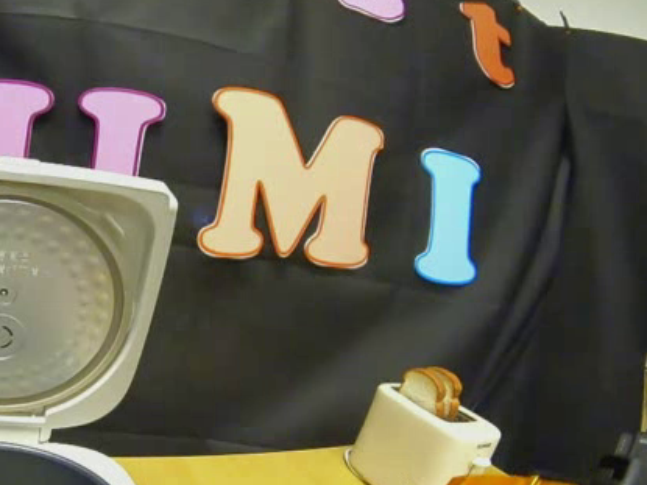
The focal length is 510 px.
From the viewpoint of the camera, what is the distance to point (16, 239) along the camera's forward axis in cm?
29.3

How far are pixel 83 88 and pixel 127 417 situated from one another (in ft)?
2.080

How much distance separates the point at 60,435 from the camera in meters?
0.683

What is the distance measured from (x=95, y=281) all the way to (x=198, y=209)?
45.9 cm

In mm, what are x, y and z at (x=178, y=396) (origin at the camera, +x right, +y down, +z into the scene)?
(-243, 307, 805)

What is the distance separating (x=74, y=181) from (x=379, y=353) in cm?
81.5

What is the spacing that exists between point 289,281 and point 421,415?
350 millimetres

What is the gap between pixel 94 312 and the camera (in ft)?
1.121

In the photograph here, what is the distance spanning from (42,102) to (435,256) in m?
0.814

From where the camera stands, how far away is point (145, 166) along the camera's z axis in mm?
735

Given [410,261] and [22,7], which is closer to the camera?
[22,7]

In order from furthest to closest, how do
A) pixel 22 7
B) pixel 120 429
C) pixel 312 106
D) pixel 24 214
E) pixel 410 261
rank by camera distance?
pixel 410 261
pixel 312 106
pixel 120 429
pixel 22 7
pixel 24 214

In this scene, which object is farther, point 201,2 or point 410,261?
point 410,261

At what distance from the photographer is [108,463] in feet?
1.124

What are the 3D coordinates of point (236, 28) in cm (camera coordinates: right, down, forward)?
(-10.4, -42.1, 80.2)

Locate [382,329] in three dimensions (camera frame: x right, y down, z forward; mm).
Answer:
(128, 189, 1010)

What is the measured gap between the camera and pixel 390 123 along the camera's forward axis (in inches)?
39.01

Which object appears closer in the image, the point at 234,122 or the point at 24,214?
the point at 24,214

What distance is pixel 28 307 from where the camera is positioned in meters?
0.310

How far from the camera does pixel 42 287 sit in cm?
31.3

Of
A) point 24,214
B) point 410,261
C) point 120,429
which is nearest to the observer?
point 24,214

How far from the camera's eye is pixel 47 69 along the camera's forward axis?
646 millimetres

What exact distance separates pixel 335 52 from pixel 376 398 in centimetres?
70.1
